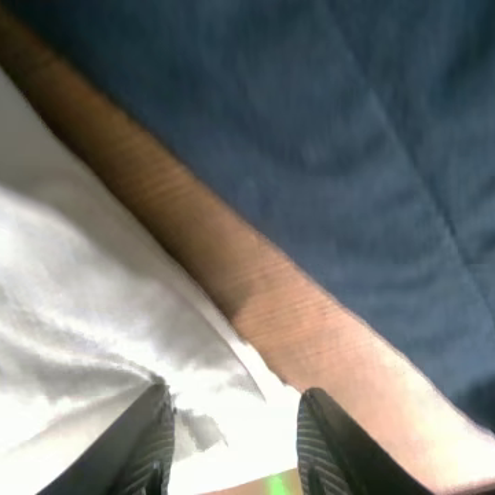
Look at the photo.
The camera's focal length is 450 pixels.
Query: How far do I need to slide sideways to line up with the navy cloth garment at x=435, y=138, in cm? Roughly is fine. Digits only. Use signs: + is right.
Result: 3
Query: How far are you from the white cloth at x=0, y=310? Measure from the fingertips. Measure in cm. Roughly is fine. Digits only.
Result: 5
